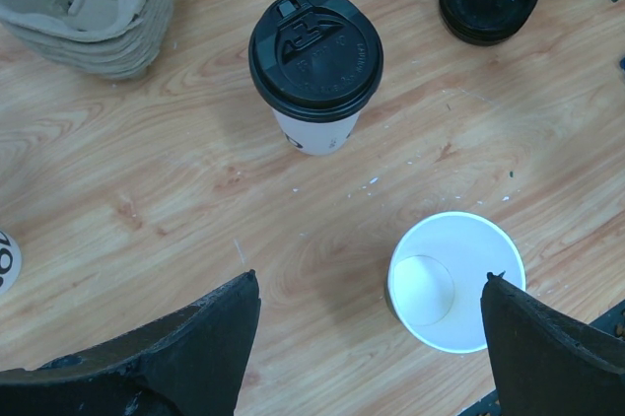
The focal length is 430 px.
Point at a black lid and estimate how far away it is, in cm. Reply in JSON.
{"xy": [315, 54], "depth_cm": 27.6}
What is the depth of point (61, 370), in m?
0.069
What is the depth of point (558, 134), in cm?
42.0
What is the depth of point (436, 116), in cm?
40.7
